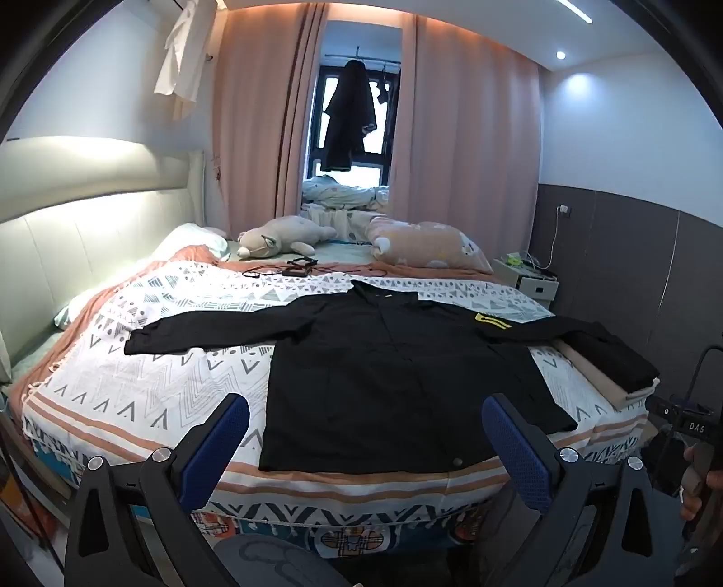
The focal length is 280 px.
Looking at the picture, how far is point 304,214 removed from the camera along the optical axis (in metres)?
1.889

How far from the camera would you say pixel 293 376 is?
50.2cm

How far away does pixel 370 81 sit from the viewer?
195.2 centimetres

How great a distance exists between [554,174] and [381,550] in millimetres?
2650

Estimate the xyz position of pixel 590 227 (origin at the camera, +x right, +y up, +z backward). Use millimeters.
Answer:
(1637, 617, -1430)

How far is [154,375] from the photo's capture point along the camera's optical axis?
44.4cm

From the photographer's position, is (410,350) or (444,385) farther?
(410,350)

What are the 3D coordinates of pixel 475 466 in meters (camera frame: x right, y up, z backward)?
(0.175, -0.238, -0.360)

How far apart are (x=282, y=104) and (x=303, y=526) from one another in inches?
83.39

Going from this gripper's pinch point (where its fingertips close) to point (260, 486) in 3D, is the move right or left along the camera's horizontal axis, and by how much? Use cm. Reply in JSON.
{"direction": "left", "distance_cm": 13.6}

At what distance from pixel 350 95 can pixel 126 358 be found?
228.6 cm

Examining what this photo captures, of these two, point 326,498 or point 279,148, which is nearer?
point 326,498

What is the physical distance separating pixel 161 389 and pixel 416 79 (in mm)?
2216

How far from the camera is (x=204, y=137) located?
58.49 inches

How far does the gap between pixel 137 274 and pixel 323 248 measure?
3.642ft

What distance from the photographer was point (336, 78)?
2095 mm

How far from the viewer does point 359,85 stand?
173.6cm

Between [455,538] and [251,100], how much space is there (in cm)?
240.3

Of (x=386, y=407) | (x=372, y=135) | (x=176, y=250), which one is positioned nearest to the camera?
(x=386, y=407)

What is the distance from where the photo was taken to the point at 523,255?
1951 millimetres

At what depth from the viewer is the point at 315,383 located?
0.495m

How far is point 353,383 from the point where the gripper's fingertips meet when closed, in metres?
0.380

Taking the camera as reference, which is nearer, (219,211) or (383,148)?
(219,211)

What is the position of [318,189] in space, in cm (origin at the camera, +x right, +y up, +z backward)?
(-34.4, 95.8, -197.9)

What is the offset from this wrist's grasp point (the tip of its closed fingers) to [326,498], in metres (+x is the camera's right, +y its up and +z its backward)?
(-0.050, -0.220, -0.190)

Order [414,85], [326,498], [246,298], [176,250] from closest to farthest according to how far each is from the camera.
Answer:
[326,498], [246,298], [176,250], [414,85]

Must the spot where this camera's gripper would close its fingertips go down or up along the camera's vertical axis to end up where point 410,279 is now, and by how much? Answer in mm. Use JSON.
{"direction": "up", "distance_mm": 180}
